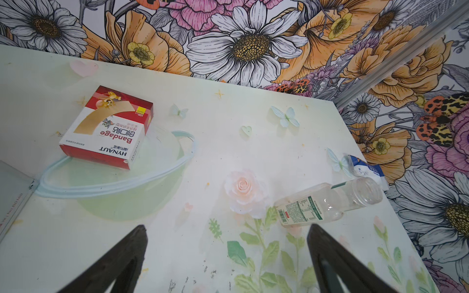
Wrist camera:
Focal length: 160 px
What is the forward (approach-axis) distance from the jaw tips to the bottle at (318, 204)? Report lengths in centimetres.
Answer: 15.2 centimetres.
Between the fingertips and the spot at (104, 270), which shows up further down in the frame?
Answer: The spot at (104, 270).
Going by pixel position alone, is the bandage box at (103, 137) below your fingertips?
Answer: No.
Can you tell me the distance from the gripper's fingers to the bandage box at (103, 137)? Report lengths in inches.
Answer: 11.7 inches.
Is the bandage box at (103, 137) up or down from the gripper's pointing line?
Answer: Down.
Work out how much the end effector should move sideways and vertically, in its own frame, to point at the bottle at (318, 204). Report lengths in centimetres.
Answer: Right by 15.9 centimetres and down by 13.9 centimetres.
